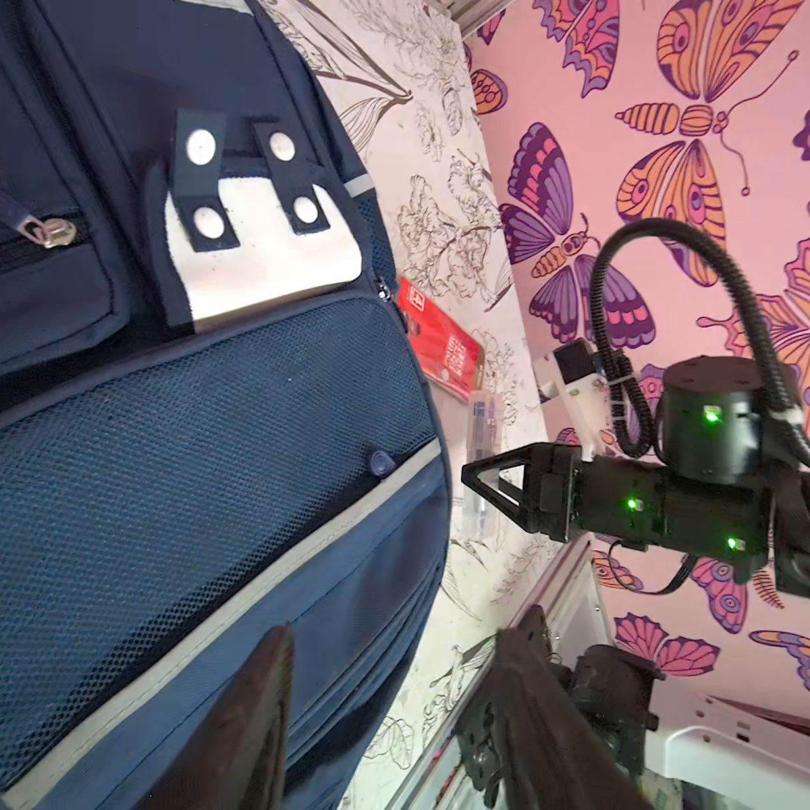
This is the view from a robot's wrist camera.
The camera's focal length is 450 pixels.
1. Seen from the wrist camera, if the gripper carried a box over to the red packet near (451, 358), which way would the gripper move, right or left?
Right
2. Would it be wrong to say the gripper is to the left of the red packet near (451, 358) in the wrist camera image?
No
